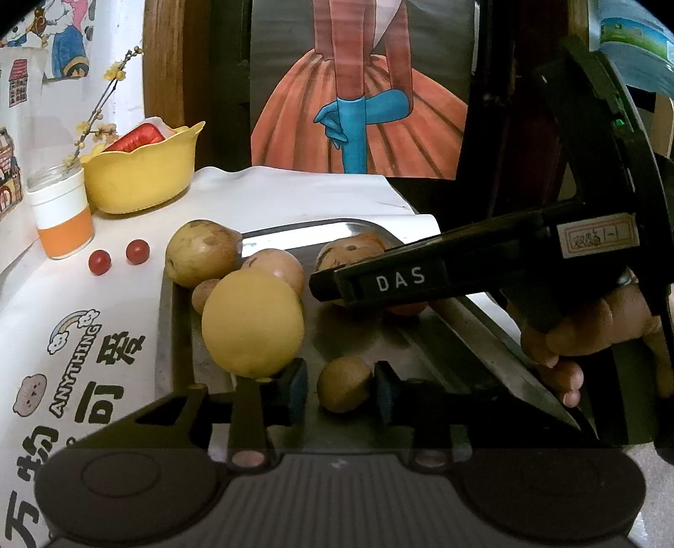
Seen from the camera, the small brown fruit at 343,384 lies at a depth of 142 millimetres.
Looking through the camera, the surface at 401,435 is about 142 millimetres away.
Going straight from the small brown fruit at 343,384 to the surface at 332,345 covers 51 millimetres.
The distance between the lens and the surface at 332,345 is 191 millimetres.
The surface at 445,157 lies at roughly 822 millimetres from the camera.
